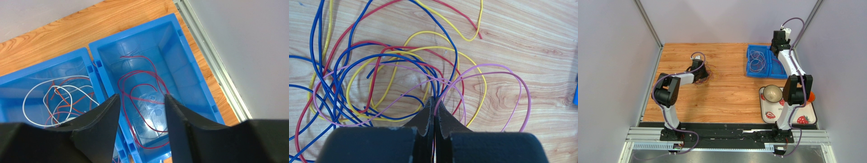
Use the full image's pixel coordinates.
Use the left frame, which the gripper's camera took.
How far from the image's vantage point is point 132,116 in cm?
32.5

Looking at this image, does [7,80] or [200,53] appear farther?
[200,53]

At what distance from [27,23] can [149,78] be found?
0.951 feet

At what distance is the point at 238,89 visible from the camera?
40.0cm

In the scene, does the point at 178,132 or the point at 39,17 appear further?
the point at 39,17

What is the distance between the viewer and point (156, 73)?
1.119ft

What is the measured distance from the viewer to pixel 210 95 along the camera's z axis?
23.1 centimetres

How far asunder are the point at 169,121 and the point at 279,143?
3.71 inches

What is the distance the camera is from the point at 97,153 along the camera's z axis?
0.255ft

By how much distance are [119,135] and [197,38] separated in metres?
0.31

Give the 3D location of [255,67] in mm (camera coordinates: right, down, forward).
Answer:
(250, -29, 319)

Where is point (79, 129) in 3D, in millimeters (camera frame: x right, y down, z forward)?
(-27, 20, 61)

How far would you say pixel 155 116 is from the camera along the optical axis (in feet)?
1.08

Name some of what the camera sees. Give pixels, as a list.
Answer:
- single red cable (145, 84)

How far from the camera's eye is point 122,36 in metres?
0.23

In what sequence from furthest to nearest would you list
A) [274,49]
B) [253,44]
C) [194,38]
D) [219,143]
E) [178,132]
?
[194,38], [253,44], [274,49], [178,132], [219,143]

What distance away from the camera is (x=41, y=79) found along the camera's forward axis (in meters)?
0.25

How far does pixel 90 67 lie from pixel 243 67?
34.9cm
